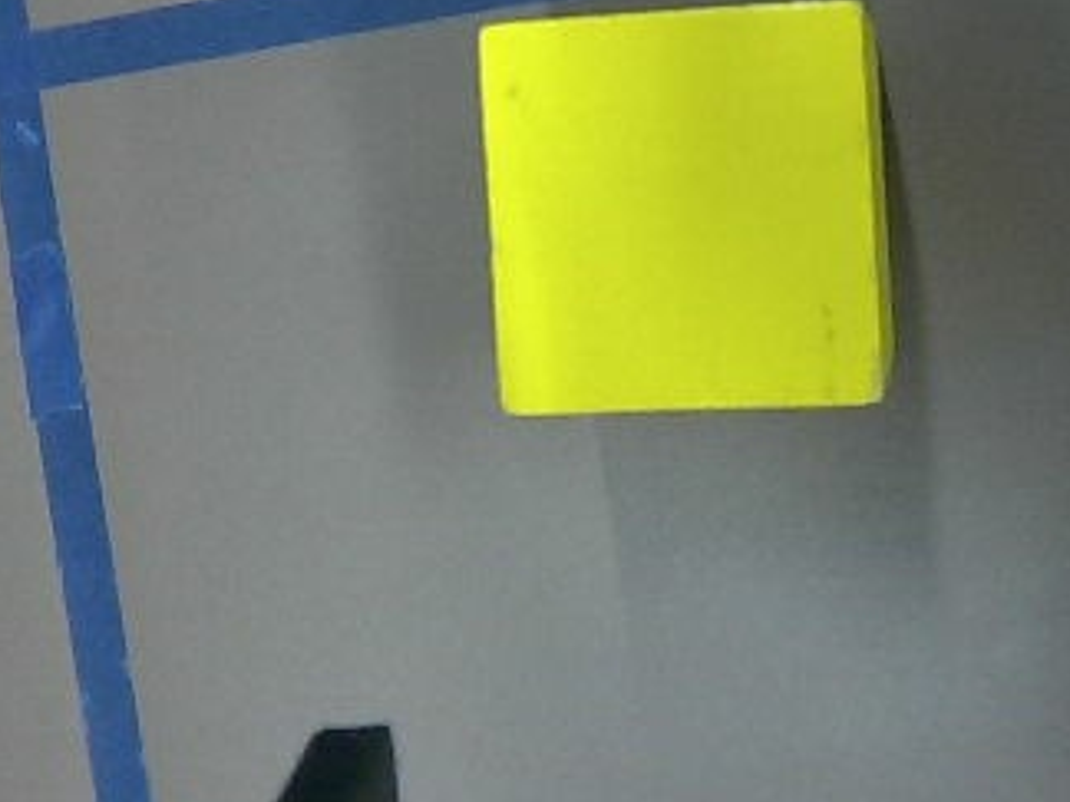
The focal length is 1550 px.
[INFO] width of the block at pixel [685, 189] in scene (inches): 2.1
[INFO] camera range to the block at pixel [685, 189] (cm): 20.3
